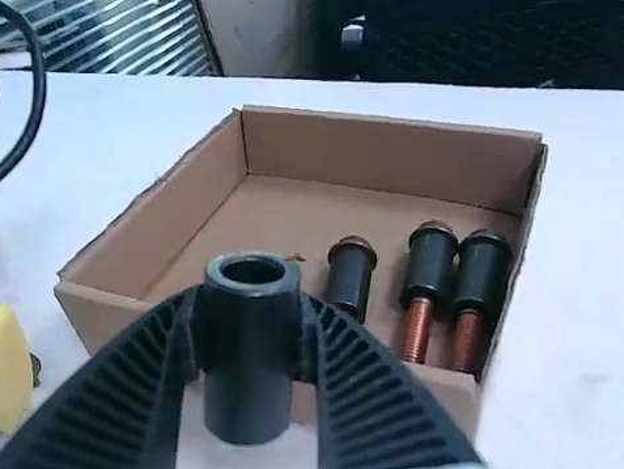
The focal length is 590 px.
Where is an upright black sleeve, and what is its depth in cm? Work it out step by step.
Position in the image: (249, 366)
Edge pixels: (248, 252), (248, 444)
Apparent span = 444 - 252 = 192 px
Actual span: about 4.1 cm
Depth = focal length * actual span / apparent span = 590 * 4.1 / 192 = 12.6 cm
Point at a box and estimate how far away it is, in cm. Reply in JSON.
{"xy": [174, 256], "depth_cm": 27.4}
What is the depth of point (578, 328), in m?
0.229
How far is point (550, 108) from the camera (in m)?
0.385
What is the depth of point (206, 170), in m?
0.290
